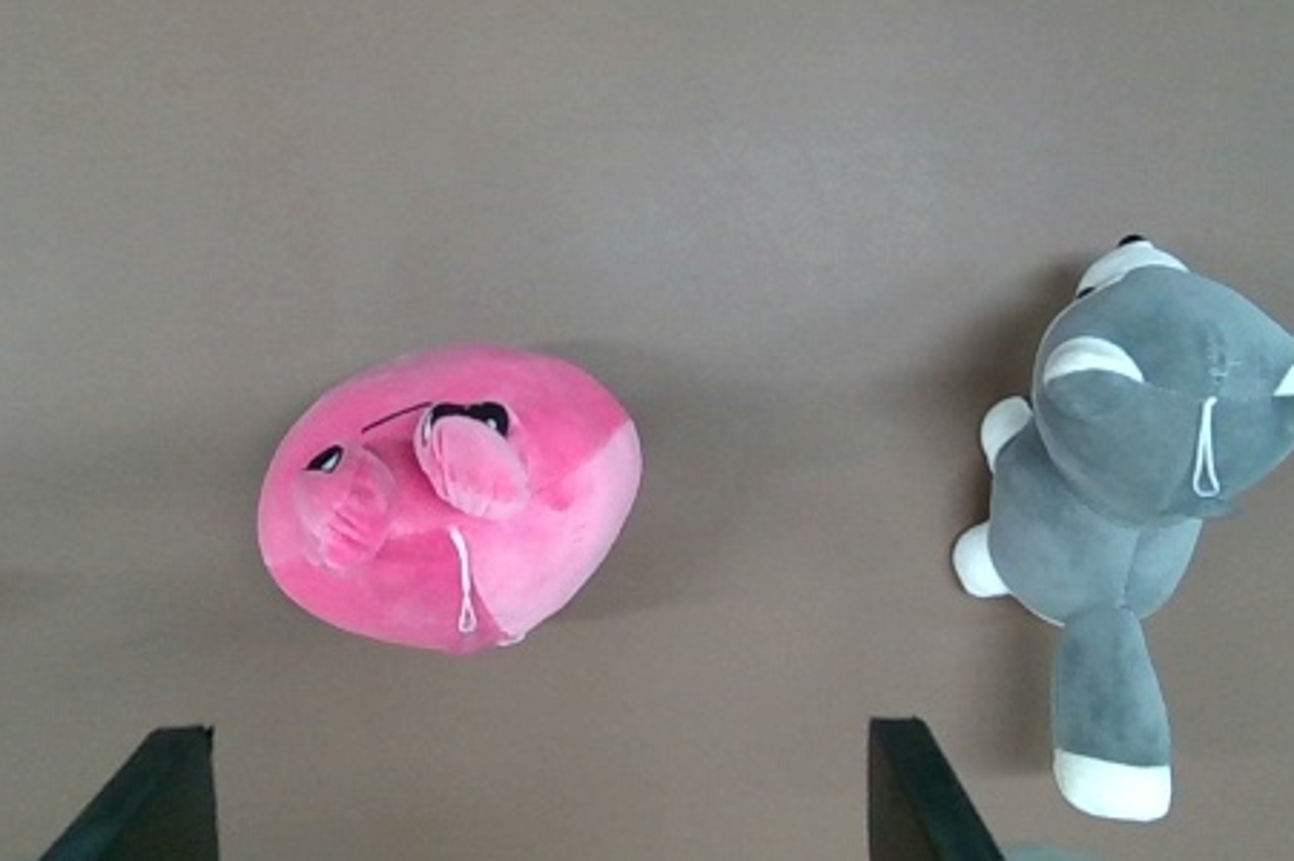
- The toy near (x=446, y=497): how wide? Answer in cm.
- That'd be about 16.4 centimeters.
